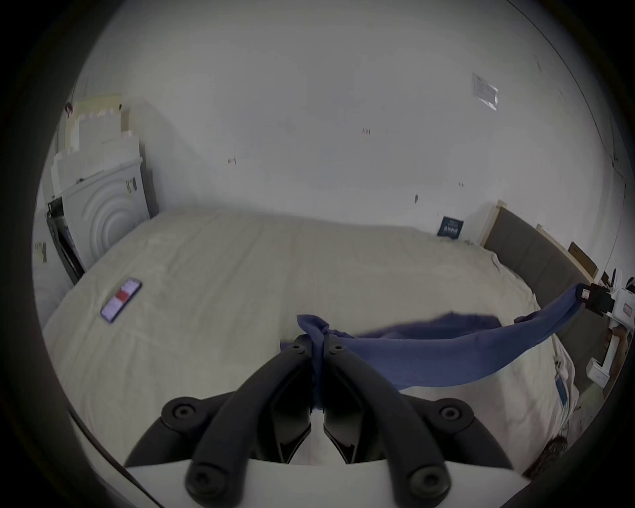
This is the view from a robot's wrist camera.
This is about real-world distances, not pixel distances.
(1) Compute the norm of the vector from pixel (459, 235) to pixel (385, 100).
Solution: 91.8 cm.
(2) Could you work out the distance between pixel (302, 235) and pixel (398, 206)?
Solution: 55.7 cm.
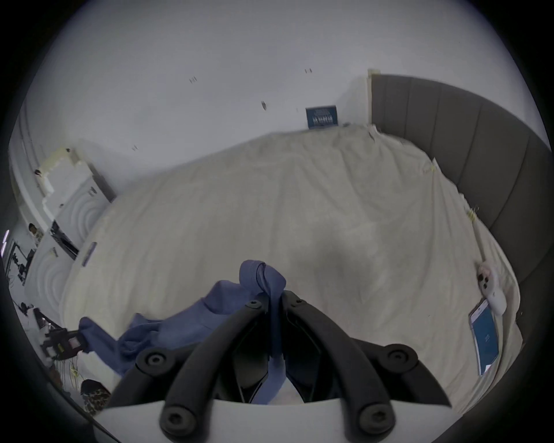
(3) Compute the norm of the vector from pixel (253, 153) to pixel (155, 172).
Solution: 88.4 cm.
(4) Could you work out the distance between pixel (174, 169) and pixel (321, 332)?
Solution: 112.8 cm.
